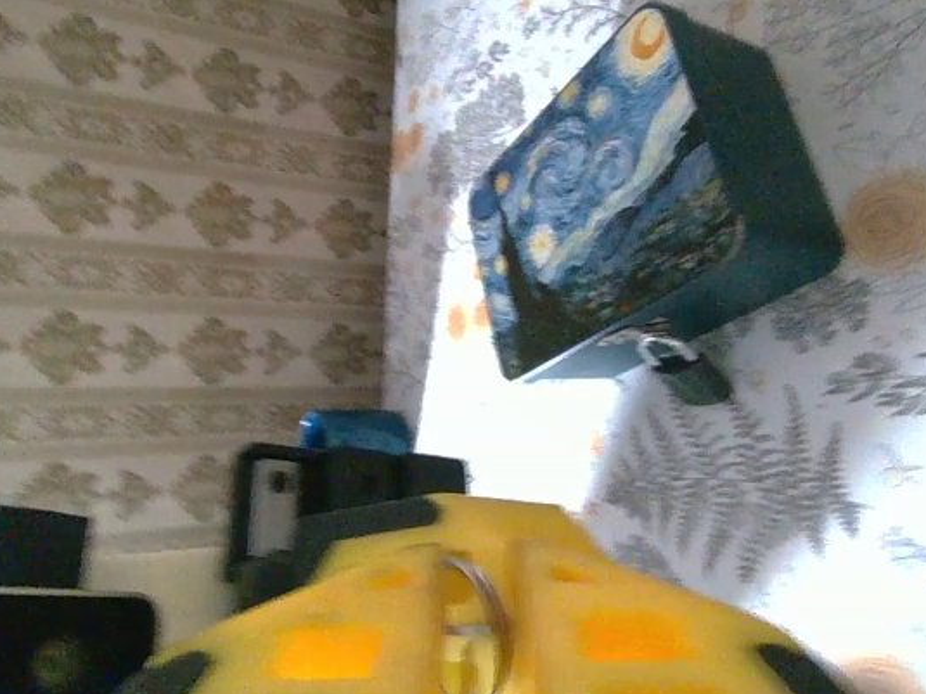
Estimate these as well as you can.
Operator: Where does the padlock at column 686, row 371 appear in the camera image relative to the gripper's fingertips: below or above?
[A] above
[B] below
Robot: [A]
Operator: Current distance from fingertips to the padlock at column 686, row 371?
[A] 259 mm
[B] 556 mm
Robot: [A]
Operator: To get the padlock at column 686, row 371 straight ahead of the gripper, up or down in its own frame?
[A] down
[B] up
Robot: [A]
